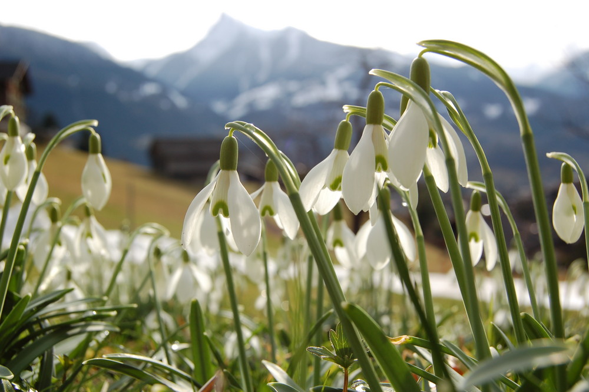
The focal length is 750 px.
Q1. Straight-line distance, the snowdrop flower at <366, 158> to the curved stem at <493, 210>?
A1. Roughly 1.2 inches in a straight line.

Q2. Distance of the drooping flower head at <410, 134> relative to the green leaf at <152, 363>?
A2. Around 4.1 inches, point to point.

Q3. Does pixel <353, 196> fall at a range of less than 9 inches from the camera?
A3. Yes.

Q4. camera to the curved stem at <493, 210> distance pls
A4. It's about 6.7 inches away.

Q5. Which is farther from the spot the photo was taken from, the green leaf at <152, 363> or the drooping flower head at <410, 134>?
A5. My answer is the green leaf.

Q6. the depth at pixel <6, 158>?
A6. 9.0 inches, roughly.

Q7. Judging from the image, how far is pixel <6, 158> from pixel <238, 230>?
A7. About 3.7 inches.

Q8. What margin of depth does pixel <567, 190> have over the snowdrop flower at <366, 158>?
A8. I'd say 1.6 inches.

